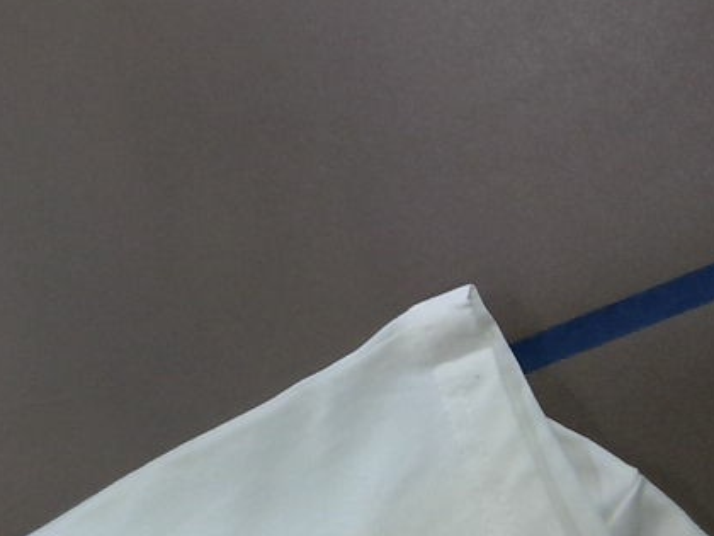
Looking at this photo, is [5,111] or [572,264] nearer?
[572,264]

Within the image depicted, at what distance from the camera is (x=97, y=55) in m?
0.293

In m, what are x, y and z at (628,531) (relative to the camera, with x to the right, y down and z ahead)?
(0.068, 0.067, 0.195)

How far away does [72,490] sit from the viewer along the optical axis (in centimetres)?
26.4

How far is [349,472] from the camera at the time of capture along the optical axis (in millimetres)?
231

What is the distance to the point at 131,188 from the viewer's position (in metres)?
0.279

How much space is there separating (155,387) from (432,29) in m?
0.148

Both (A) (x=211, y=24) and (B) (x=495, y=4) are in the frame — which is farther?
(A) (x=211, y=24)

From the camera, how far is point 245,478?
243mm

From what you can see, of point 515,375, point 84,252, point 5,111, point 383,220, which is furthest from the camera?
point 5,111

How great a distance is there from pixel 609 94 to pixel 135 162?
0.530 ft

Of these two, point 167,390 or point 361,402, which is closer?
point 361,402

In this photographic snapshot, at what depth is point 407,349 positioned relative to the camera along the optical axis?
0.233 m

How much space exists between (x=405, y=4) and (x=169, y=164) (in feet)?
0.319

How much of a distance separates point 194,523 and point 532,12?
0.191 meters

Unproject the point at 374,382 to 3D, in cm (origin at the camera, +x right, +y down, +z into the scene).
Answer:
(0.5, 3.4, 23.5)

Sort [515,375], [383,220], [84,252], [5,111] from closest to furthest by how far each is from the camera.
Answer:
[515,375], [383,220], [84,252], [5,111]

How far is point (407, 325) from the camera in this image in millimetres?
236

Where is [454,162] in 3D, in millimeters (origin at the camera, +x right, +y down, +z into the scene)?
(31, -33, 247)

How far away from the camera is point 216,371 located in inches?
10.12

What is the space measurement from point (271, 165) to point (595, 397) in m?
0.128

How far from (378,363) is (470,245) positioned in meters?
0.046

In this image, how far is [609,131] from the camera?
23.4 cm
